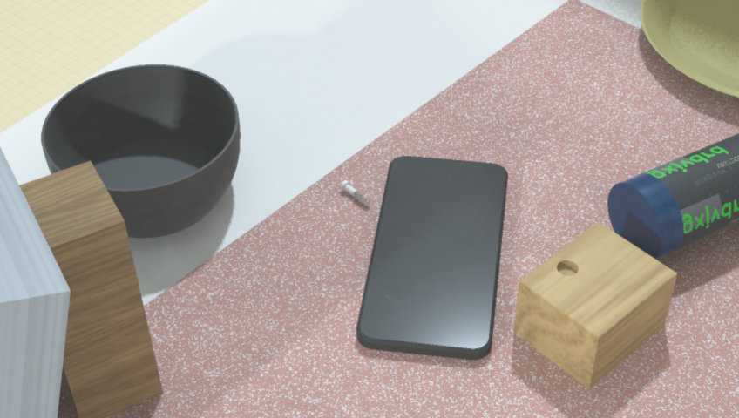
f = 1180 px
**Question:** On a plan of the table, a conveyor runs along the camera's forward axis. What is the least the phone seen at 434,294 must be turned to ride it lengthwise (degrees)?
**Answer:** about 9 deg

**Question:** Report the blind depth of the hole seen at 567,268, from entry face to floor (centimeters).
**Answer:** about 0.4 cm

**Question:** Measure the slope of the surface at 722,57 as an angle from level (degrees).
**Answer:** about 0 deg

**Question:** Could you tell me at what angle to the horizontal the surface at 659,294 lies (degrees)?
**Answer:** about 89 deg

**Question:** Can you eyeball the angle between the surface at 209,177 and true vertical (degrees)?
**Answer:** about 2 deg

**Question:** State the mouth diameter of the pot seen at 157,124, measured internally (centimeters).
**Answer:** about 10.7 cm

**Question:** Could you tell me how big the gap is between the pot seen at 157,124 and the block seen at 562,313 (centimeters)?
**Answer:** about 17.7 cm

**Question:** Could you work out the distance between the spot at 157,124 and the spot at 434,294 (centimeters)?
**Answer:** about 21.6 cm

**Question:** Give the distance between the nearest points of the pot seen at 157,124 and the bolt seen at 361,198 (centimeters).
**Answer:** about 6.1 cm

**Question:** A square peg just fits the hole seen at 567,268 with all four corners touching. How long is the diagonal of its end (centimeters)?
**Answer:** about 1.1 cm

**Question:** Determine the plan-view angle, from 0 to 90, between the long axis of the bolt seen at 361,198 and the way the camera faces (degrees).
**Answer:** about 42 deg

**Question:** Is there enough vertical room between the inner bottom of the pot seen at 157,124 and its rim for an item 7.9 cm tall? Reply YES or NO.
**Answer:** NO

